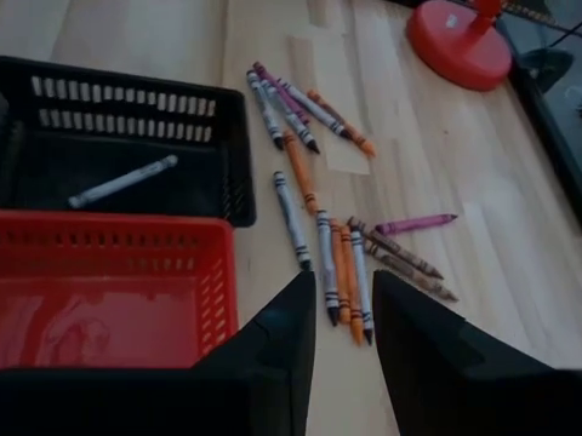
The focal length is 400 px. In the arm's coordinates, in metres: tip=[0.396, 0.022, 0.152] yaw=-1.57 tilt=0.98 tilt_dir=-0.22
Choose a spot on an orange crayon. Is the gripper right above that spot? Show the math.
Orange crayon: at (290, 139)
Where the gripper would land: (239, 388)
Gap right in the picture ~ 0.023 m
Gap up in the picture ~ 0.202 m
Picture right, in the arm's axes = (cos(yaw), sin(yaw)) = (cos(-1.57), sin(-1.57)) = (0.001, -1.000)
Picture up, in the arm's axes = (-sin(yaw), cos(yaw)) = (1.000, 0.001)
Move = gap right * picture right + gap up * picture up = 0.023 * (0.001, -1.000) + 0.202 * (1.000, 0.001) = (0.202, -0.023) m
Goal = tip + move = (0.396, 0.022) + (0.202, -0.023) = (0.598, -0.001) m
Distance to move = sqrt(0.202**2 + (-0.023)**2) = 0.203 m
Lined up (within 0.02 m)? 0.203 >= 0.02, so no
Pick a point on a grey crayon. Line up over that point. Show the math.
Grey crayon: at (281, 187)
Where the gripper would land: (239, 388)
Gap right in the picture ~ 0.018 m
Gap up in the picture ~ 0.148 m
Picture right, in the arm's axes = (cos(yaw), sin(yaw)) = (cos(-1.57), sin(-1.57)) = (0.001, -1.000)
Picture up, in the arm's axes = (-sin(yaw), cos(yaw)) = (1.000, 0.001)
Move = gap right * picture right + gap up * picture up = 0.018 * (0.001, -1.000) + 0.148 * (1.000, 0.001) = (0.148, -0.018) m
Goal = tip + move = (0.396, 0.022) + (0.148, -0.018) = (0.544, 0.004) m
Distance to move = sqrt(0.148**2 + (-0.018)**2) = 0.149 m
Lined up to begin with (within 0.02 m)? 0.149 >= 0.02, so no
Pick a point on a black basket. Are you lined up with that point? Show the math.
Black basket: at (68, 125)
Where the gripper would land: (239, 388)
Gap right in the picture ~ -0.139 m
Gap up in the picture ~ 0.160 m
Picture right, in the arm's axes = (cos(yaw), sin(yaw)) = (cos(-1.57), sin(-1.57)) = (0.001, -1.000)
Picture up, in the arm's axes = (-sin(yaw), cos(yaw)) = (1.000, 0.001)
Move = gap right * picture right + gap up * picture up = -0.139 * (0.001, -1.000) + 0.160 * (1.000, 0.001) = (0.160, 0.139) m
Goal = tip + move = (0.396, 0.022) + (0.160, 0.139) = (0.556, 0.161) m
Distance to move = sqrt(0.160**2 + 0.139**2) = 0.212 m
Lined up (within 0.02 m)? 0.212 >= 0.02, so no
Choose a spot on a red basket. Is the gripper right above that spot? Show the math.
Red basket: at (52, 290)
Where the gripper would land: (239, 388)
Gap right in the picture ~ -0.114 m
Gap up in the picture ~ 0.045 m
Picture right, in the arm's axes = (cos(yaw), sin(yaw)) = (cos(-1.57), sin(-1.57)) = (0.001, -1.000)
Picture up, in the arm's axes = (-sin(yaw), cos(yaw)) = (1.000, 0.001)
Move = gap right * picture right + gap up * picture up = -0.114 * (0.001, -1.000) + 0.045 * (1.000, 0.001) = (0.045, 0.114) m
Goal = tip + move = (0.396, 0.022) + (0.045, 0.114) = (0.441, 0.136) m
Distance to move = sqrt(0.045**2 + 0.114**2) = 0.123 m
Lined up (within 0.02 m)? 0.123 >= 0.02, so no
